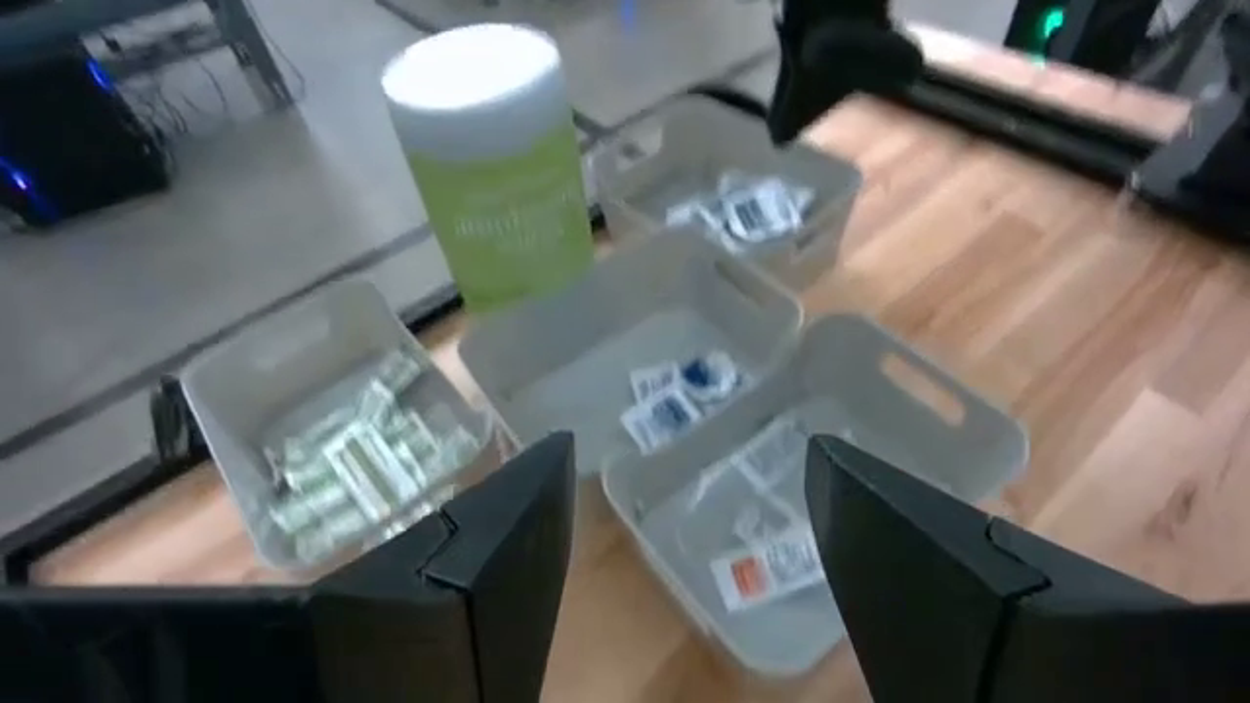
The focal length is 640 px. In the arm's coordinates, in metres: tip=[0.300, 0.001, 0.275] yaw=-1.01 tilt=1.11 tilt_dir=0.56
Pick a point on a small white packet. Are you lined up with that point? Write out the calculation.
Small white packet: pixel (766, 569)
Going straight down, the gripper lands: below the image
Gap right in the image: about 0.067 m
Gap up in the image: about 0.099 m
Image right, in the arm's axes = (cos(yaw), sin(yaw)) = (cos(-1.01), sin(-1.01)) = (0.532, -0.847)
Image up, in the arm's axes = (-sin(yaw), cos(yaw)) = (0.847, 0.532)
Move = gap right * image right + gap up * image up = 0.067 * (0.532, -0.847) + 0.099 * (0.847, 0.532) = (0.119, -0.004) m
Target = tip + move = (0.300, 0.001) + (0.119, -0.004) = (0.419, -0.003) m
Distance to move = sqrt(0.119^2 + (-0.004)^2) = 0.119 m
Lined up (within 0.02 m)? 0.119 >= 0.02, so no
